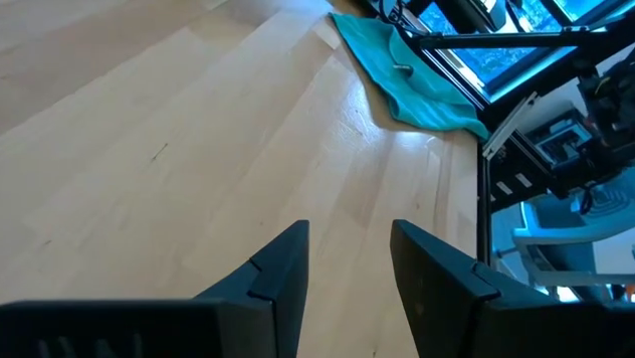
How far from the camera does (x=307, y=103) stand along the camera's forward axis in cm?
39.7

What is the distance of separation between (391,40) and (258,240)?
0.47 m

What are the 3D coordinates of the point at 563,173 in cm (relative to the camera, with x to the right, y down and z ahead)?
(55.2, -1.2, 72.0)

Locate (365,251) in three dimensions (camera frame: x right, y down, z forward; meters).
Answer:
(0.050, 0.076, 0.339)

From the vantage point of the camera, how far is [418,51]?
2.074ft

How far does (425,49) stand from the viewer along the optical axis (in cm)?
63.1

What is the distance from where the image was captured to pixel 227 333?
0.04m

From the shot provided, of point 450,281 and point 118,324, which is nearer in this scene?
point 118,324

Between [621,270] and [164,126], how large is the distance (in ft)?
5.13

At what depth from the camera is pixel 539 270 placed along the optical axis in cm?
133.5

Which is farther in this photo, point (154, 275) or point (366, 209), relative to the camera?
point (366, 209)

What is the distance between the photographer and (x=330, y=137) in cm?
39.1

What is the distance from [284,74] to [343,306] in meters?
0.27

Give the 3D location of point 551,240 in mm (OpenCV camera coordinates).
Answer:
(914, 242, 1252)

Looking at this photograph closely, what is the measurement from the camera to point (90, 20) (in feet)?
0.93

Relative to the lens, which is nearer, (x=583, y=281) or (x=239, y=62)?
(x=239, y=62)

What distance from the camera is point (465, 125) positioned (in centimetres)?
60.9

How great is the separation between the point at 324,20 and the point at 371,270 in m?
0.39

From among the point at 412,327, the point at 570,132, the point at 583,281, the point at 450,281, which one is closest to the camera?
the point at 450,281

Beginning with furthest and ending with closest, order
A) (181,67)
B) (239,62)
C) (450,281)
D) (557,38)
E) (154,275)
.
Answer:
1. (557,38)
2. (239,62)
3. (181,67)
4. (154,275)
5. (450,281)

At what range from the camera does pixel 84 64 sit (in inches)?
10.27

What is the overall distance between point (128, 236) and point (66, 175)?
2.28 inches

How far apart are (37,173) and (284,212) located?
0.598 feet
